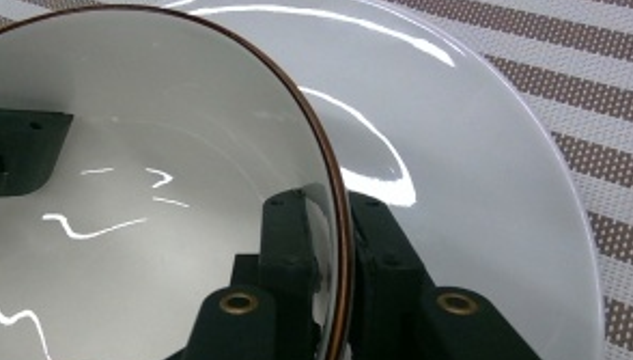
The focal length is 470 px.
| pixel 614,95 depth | 16 centimeters |
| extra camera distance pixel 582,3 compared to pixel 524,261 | 5 centimeters |
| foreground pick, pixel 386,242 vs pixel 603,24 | pixel 386,242 |
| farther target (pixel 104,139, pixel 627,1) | pixel 627,1 |
